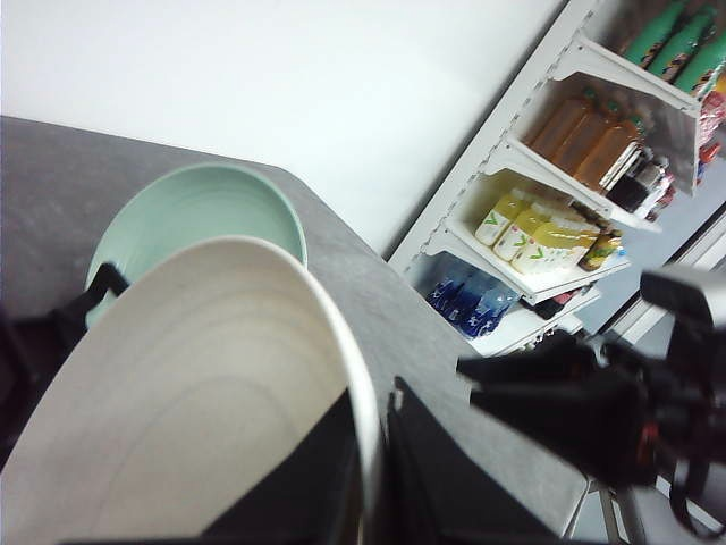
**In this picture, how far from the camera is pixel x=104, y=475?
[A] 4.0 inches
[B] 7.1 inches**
B

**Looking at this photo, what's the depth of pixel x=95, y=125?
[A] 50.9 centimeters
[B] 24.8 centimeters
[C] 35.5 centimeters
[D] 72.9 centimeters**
D

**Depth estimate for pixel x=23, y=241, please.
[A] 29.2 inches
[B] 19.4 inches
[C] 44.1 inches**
B

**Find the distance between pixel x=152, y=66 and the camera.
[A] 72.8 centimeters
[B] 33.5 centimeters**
A

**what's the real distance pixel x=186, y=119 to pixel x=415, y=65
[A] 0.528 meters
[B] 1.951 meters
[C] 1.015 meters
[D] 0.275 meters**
A

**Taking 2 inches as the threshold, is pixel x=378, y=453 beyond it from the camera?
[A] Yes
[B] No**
A

